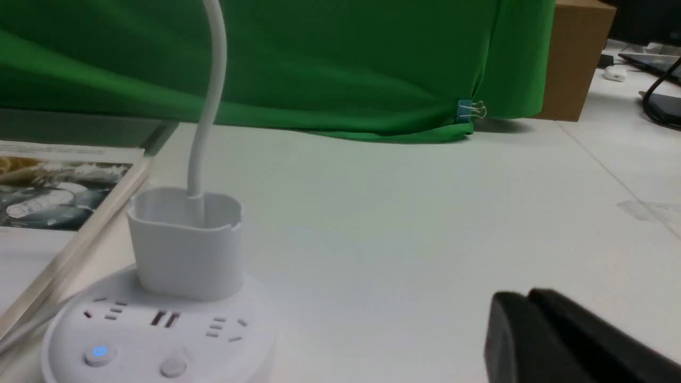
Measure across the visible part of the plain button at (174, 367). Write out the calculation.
Actual size ≈ 1.4 cm
Opposite edges: (160, 367), (186, 367)
Size in pixels = 186 − 160 = 26 px
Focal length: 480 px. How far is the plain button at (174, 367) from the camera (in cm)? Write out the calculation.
Depth = focal length × actual size ÷ size in pixels = 480 × 1.4 ÷ 26 = 25.8 cm
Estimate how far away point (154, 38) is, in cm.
58.9
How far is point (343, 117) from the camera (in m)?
0.668
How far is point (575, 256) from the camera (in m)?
0.454
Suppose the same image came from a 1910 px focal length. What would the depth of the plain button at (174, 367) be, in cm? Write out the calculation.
Depth = focal length × actual size ÷ size in pixels = 1910 × 1.4 ÷ 26 = 102.8 cm
